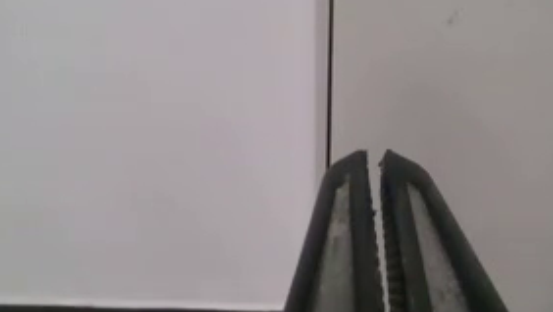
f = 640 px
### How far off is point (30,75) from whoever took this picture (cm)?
about 75.8cm

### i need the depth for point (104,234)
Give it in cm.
about 89.8cm

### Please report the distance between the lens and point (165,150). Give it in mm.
about 806mm

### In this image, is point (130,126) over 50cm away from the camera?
yes

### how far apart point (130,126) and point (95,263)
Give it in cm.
about 25.2cm

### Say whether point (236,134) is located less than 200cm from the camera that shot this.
yes

